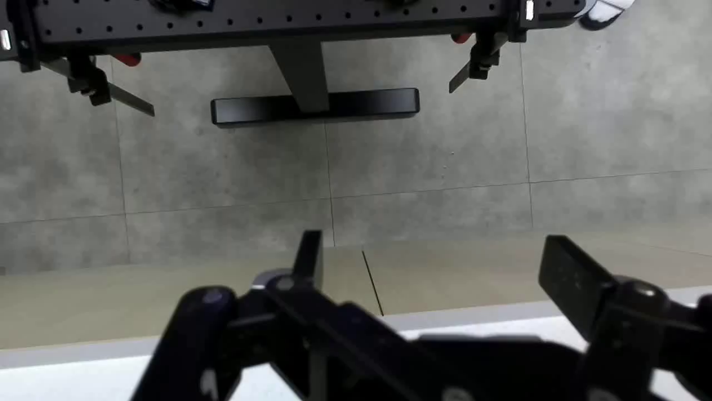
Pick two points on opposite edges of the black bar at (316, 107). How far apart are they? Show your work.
Real size ≈ 60.1 cm
Endpoints: (211, 113), (418, 102)
Apparent size = √((418 - 211)² + (113 - 102)²) = 207 px
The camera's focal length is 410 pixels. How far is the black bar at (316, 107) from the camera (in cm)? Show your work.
Depth = focal length · real size / apparent size = 410 · 60.1 / 207 = 119.0 cm
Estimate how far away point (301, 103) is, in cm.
104.1
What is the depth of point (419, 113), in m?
1.238
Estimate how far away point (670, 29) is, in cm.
127.2
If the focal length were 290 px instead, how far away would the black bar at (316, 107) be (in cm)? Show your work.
Depth = focal length · real size / apparent size = 290 · 60.1 / 207 = 84.2 cm
